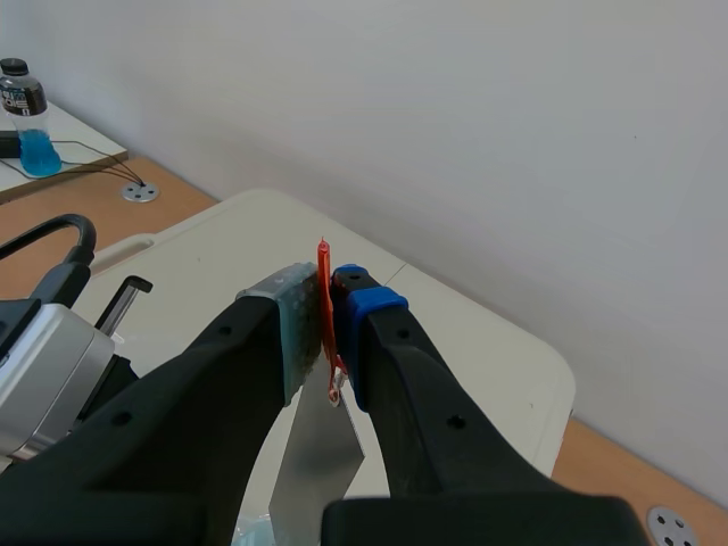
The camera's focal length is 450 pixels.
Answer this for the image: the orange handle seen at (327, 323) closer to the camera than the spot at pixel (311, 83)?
yes
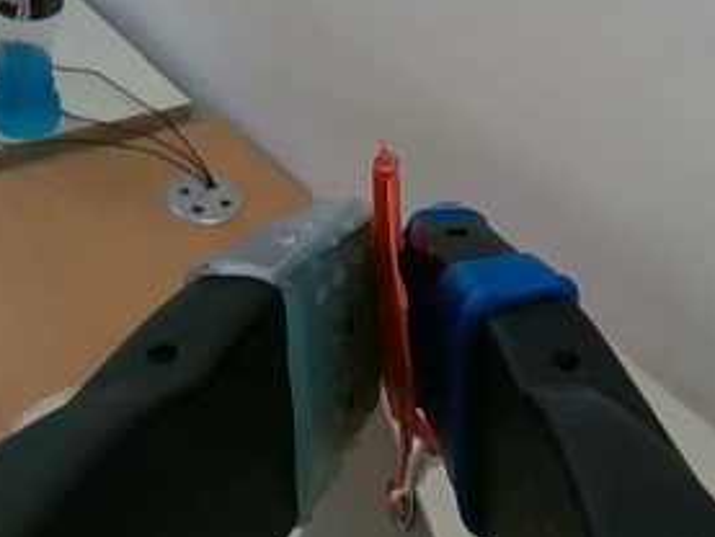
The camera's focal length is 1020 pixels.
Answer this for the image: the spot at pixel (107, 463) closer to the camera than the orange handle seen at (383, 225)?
yes
